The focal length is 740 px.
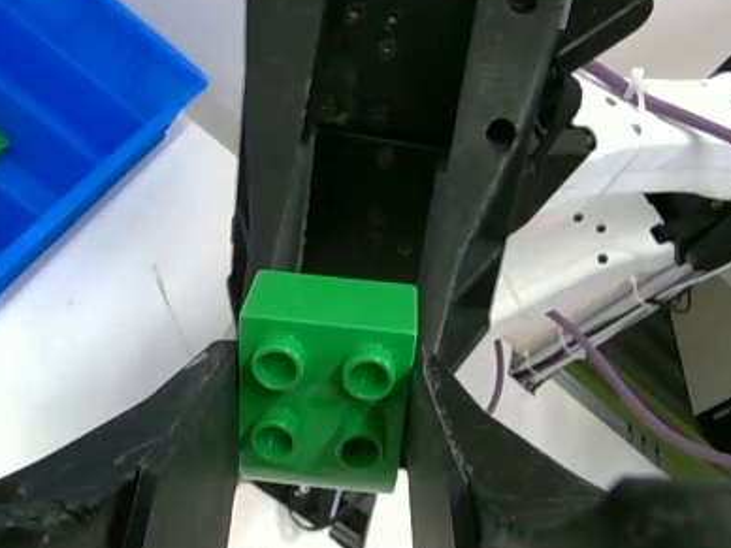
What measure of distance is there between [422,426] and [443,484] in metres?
0.025

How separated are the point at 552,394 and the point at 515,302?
47.7 centimetres

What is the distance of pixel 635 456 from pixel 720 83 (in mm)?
707

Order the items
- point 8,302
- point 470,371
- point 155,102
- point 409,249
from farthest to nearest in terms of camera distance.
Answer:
point 470,371 > point 155,102 > point 8,302 > point 409,249

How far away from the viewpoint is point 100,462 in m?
0.085

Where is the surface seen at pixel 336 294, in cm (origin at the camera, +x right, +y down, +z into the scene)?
(-0.6, 0.4, 14.0)

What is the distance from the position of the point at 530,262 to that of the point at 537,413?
43.3cm

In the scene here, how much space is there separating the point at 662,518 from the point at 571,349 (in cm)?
88.1

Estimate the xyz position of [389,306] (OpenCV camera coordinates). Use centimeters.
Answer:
(0.4, 0.6, 13.7)

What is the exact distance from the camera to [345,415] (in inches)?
5.37

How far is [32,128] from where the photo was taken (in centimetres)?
57.6

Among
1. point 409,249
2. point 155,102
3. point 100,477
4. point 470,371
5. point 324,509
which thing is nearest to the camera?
point 100,477

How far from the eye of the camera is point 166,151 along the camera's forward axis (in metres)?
0.740

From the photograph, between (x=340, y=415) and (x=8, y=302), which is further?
(x=8, y=302)

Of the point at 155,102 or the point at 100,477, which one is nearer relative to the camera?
the point at 100,477

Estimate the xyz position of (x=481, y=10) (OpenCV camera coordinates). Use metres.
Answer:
(0.028, -0.064, 0.180)

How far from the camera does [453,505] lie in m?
0.078

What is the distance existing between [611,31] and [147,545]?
268 mm

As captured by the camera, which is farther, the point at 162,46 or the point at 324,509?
the point at 162,46

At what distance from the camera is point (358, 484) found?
14.2 centimetres

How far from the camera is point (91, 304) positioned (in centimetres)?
57.6

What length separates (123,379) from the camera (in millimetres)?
556

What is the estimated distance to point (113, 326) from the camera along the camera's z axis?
579mm
